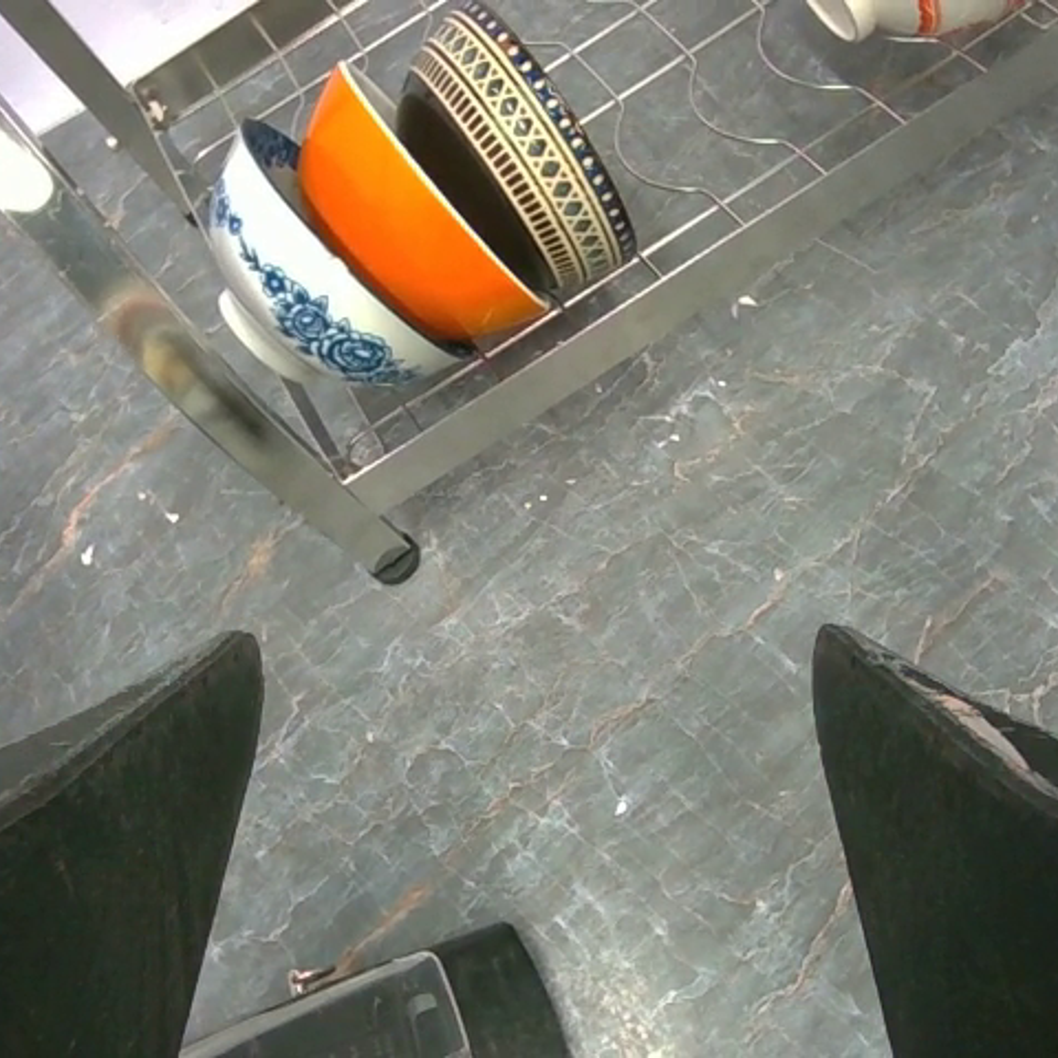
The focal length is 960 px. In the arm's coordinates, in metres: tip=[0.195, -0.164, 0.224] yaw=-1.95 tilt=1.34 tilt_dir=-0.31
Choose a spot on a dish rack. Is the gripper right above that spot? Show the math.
Dish rack: at (761, 122)
Spot straight below the gripper: (697, 836)
Gap right in the picture ≈ 0.056 m
Gap up in the picture ≈ 0.325 m
Picture right, in the arm's axes = (cos(yaw), sin(yaw)) = (cos(-1.95), sin(-1.95)) = (-0.370, -0.929)
Picture up, in the arm's axes = (-sin(yaw), cos(yaw)) = (0.929, -0.370)
Move = gap right * picture right + gap up * picture up = 0.056 * (-0.370, -0.929) + 0.325 * (0.929, -0.370) = (0.281, -0.172) m
New position = tip + move = (0.195, -0.164) + (0.281, -0.172) = (0.476, -0.336) m
Length of the move = sqrt(0.281^2 + (-0.172)^2) = 0.329 m
Lined up (within 0.02 m)? 0.329 >= 0.02, so no
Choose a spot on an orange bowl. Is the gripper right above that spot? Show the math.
Orange bowl: at (391, 225)
Spot straight below the gripper: (697, 836)
Gap right in the picture ≈ -0.074 m
Gap up in the picture ≈ 0.184 m
Picture right, in the arm's axes = (cos(yaw), sin(yaw)) = (cos(-1.95), sin(-1.95)) = (-0.370, -0.929)
Picture up, in the arm's axes = (-sin(yaw), cos(yaw)) = (0.929, -0.370)
Move = gap right * picture right + gap up * picture up = -0.074 * (-0.370, -0.929) + 0.184 * (0.929, -0.370) = (0.198, 0.001) m
New position = tip + move = (0.195, -0.164) + (0.198, 0.001) = (0.393, -0.163) m
Length of the move = sqrt(0.198^2 + 0.001^2) = 0.198 m
Lined up (within 0.02 m)? 0.198 >= 0.02, so no
